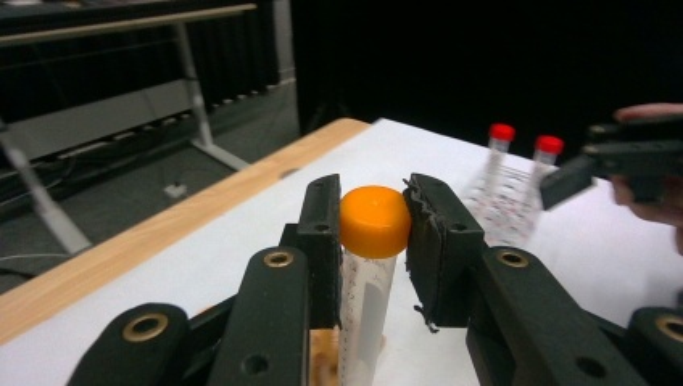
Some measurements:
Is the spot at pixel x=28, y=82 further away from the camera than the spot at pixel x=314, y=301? yes
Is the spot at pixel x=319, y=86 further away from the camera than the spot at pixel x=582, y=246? yes
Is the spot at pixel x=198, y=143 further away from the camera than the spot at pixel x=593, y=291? yes
